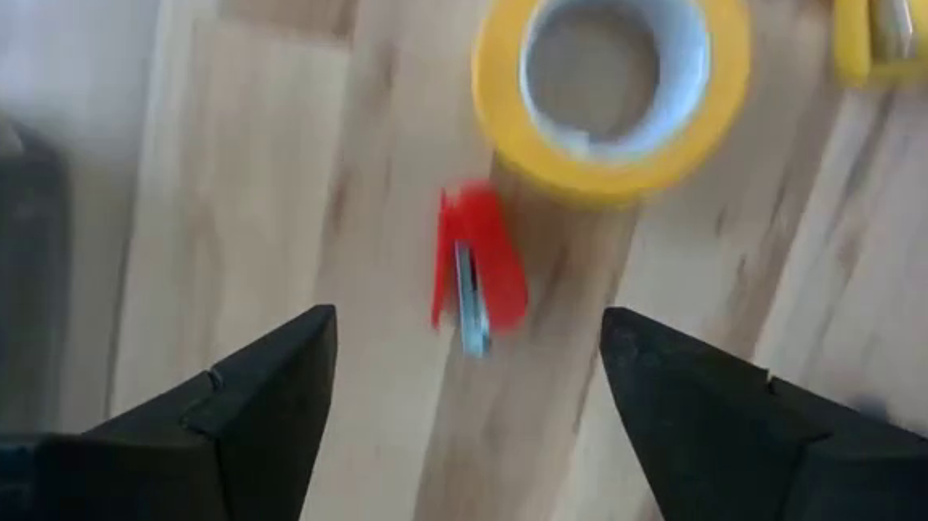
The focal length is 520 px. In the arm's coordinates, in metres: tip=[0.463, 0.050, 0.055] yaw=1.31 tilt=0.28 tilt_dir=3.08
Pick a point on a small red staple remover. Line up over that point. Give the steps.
Small red staple remover: pixel (478, 270)
Spot straight below the gripper: (469, 310)
Offset right in the image ≈ 0.002 m
Offset up in the image ≈ 0.012 m
Image right, in the arm's axes = (cos(yaw), sin(yaw)) = (cos(1.31), sin(1.31)) = (0.258, 0.966)
Image up, in the arm's axes = (-sin(yaw), cos(yaw)) = (-0.966, 0.258)
Move = offset right × image right + offset up × image up = 0.002 × (0.258, 0.966) + 0.012 × (-0.966, 0.258) = (-0.011, 0.005) m
Target = tip + move = (0.463, 0.050) + (-0.011, 0.005) = (0.452, 0.055) m
Distance to move = √((-0.011)² + 0.005²) = 0.012 m
Lined up to begin with (within 0.02 m)? 0.012 < 0.02, so yes
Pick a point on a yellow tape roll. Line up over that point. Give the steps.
Yellow tape roll: pixel (614, 71)
Spot straight below the gripper: (469, 310)
Offset right in the image ≈ 0.039 m
Offset up in the image ≈ 0.065 m
Image right, in the arm's axes = (cos(yaw), sin(yaw)) = (cos(1.31), sin(1.31)) = (0.258, 0.966)
Image up, in the arm's axes = (-sin(yaw), cos(yaw)) = (-0.966, 0.258)
Move = offset right × image right + offset up × image up = 0.039 × (0.258, 0.966) + 0.065 × (-0.966, 0.258) = (-0.053, 0.054) m
Target = tip + move = (0.463, 0.050) + (-0.053, 0.054) = (0.410, 0.104) m
Distance to move = √((-0.053)² + 0.054²) = 0.076 m
Lined up to begin with (within 0.02 m)? 0.076 ≥ 0.02, so no
